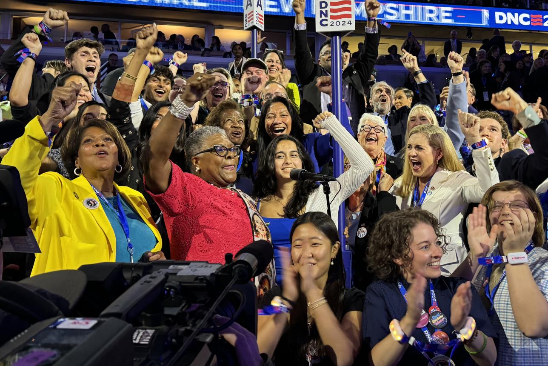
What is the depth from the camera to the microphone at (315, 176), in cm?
256.6
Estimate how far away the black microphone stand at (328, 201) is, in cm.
259.4
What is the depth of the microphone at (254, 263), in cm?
116.8
